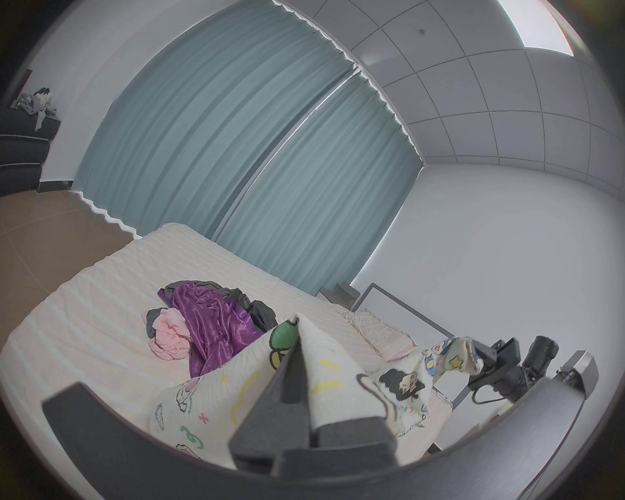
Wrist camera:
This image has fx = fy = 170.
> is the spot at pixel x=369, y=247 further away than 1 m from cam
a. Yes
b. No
a
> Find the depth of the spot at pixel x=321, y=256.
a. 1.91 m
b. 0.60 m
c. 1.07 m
a
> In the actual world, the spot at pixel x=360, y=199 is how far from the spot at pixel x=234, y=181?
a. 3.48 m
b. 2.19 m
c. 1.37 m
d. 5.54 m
c
